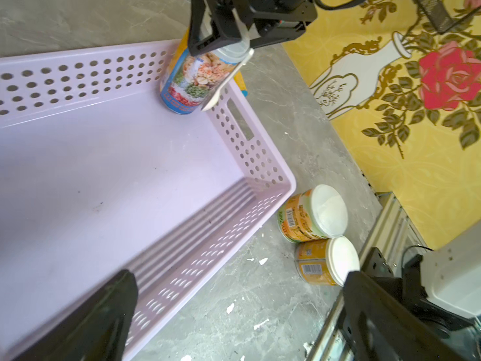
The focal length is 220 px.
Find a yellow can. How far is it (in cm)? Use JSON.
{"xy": [325, 259], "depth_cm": 32.2}
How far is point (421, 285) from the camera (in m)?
0.305
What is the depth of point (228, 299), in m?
0.293
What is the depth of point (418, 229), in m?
0.611
